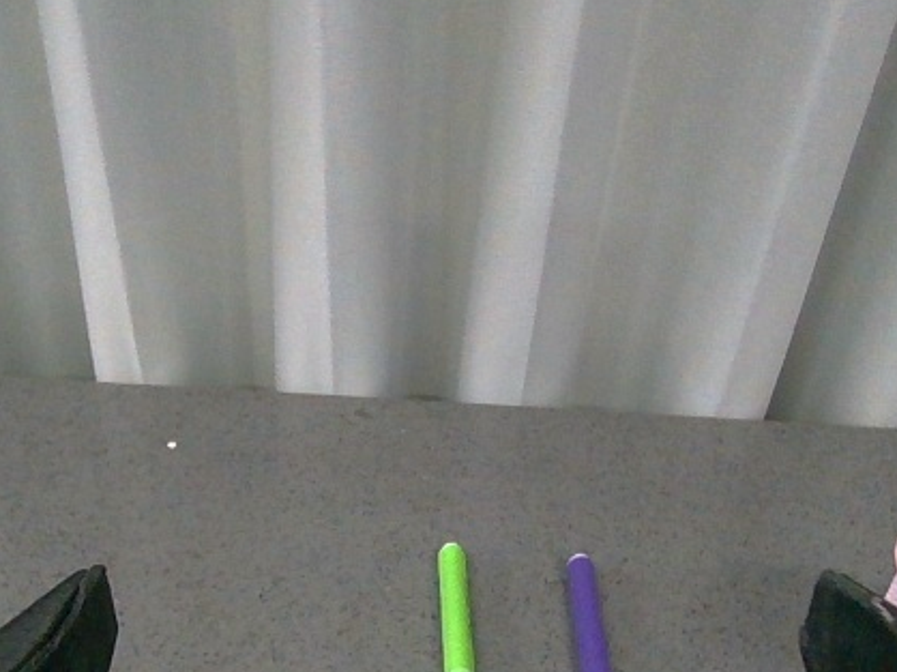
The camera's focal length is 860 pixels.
In the tool frame, what's the up-or-down component of the offset to the purple pen at (589, 649) from the tool axis? 25.6 cm down
side-to-side offset of the purple pen at (589, 649) from fingertips 10.5 cm right
How much more must the gripper move forward for its fingers to be level with the purple pen at (589, 649)? 25.2 cm
